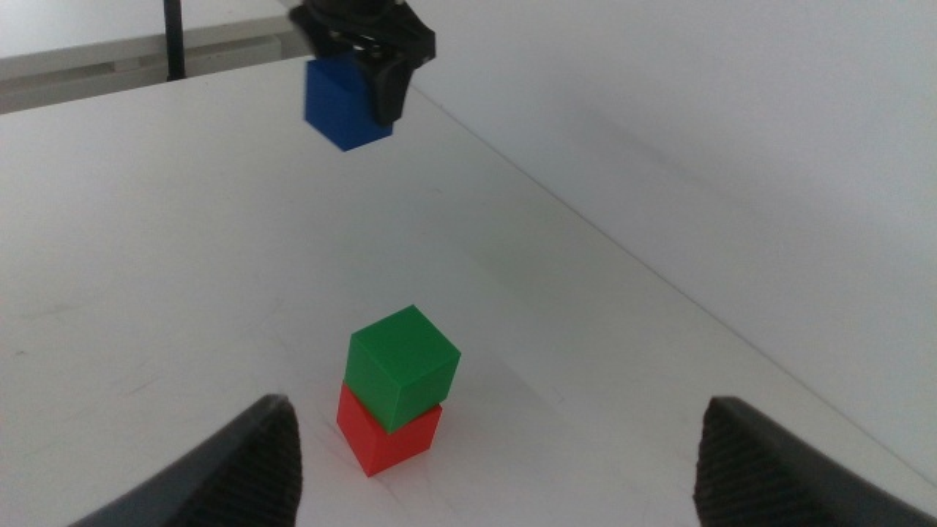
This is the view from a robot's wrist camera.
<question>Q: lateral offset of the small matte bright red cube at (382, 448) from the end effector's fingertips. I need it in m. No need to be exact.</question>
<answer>About 0.07 metres to the left, I think.</answer>
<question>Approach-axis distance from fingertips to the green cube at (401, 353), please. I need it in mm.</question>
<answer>Roughly 261 millimetres ahead of the tips.</answer>
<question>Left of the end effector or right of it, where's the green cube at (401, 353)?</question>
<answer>Left, no doubt.</answer>
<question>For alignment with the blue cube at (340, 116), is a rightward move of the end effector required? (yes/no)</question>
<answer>No</answer>
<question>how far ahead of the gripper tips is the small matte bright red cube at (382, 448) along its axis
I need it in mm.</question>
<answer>273 millimetres more.</answer>
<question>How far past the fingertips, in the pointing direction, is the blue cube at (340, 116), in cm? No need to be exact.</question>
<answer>Roughly 35 centimetres.</answer>
